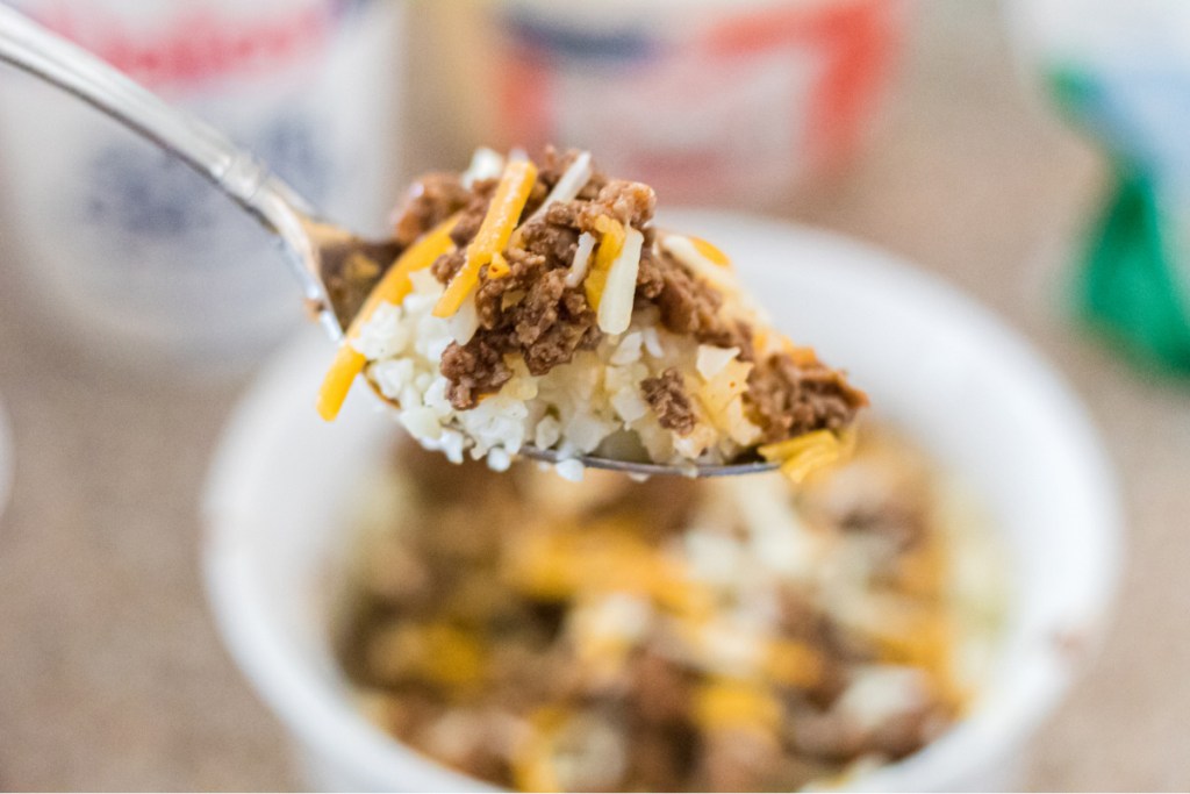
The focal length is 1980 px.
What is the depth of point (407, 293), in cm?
24.0
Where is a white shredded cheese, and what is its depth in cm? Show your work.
Pixel: (622, 286)
Edge pixels: (609, 333), (635, 229)
Size in pixels = √((635 - 609)² + (333 - 229)²) = 107 px
Real size ≈ 1.2 cm
Distance = focal length × real size / size in pixels = 1980 × 1.2 / 107 = 22.2 cm
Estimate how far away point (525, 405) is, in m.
0.233
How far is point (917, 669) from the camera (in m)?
0.315
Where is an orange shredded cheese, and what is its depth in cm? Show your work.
Pixel: (373, 301)
Edge pixels: (317, 410), (456, 215)
Size in pixels = √((456 - 317)² + (410 - 215)²) = 239 px
Real size ≈ 2.9 cm
Distance = focal length × real size / size in pixels = 1980 × 2.9 / 239 = 24.0 cm
